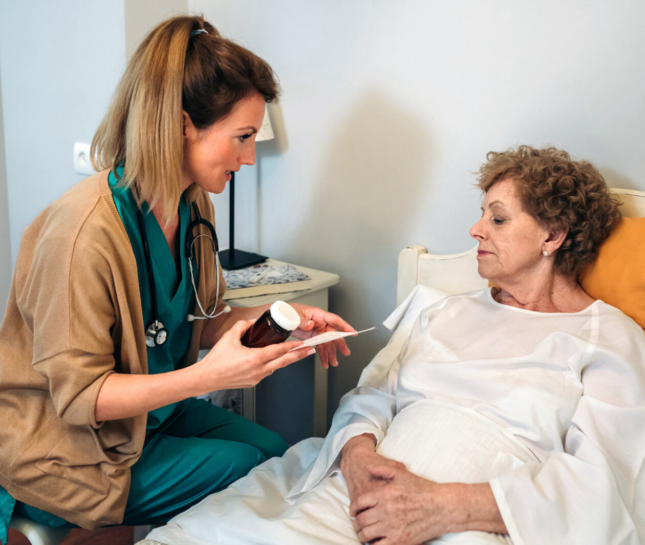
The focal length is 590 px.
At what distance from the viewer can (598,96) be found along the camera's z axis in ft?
4.66

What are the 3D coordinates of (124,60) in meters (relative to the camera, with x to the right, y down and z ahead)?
(-0.69, -0.74, 2.05)

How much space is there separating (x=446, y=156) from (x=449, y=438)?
84cm

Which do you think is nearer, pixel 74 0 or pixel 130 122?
pixel 130 122

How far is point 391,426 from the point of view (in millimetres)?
1292

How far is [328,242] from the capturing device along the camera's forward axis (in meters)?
2.05

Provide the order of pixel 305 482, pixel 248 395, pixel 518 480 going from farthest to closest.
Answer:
pixel 248 395 → pixel 305 482 → pixel 518 480

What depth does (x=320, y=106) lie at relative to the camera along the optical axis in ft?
6.38

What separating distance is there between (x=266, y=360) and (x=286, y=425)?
4.26 ft

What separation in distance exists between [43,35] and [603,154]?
6.73 ft

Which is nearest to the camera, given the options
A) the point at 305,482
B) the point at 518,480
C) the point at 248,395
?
the point at 518,480

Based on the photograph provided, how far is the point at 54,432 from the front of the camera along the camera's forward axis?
1.16m

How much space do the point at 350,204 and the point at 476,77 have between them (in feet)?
1.89

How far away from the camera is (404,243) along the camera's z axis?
1843 millimetres

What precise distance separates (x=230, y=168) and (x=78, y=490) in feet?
2.38

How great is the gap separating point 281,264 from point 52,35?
1.26 meters

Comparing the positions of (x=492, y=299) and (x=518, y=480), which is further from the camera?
(x=492, y=299)

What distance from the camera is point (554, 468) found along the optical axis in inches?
42.1

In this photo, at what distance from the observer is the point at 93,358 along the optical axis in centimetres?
108

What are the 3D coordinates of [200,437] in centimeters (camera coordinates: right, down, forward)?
(-32, 43, 152)

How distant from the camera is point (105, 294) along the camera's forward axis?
110 centimetres

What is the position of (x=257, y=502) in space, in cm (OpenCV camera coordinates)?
(-13, 47, 119)
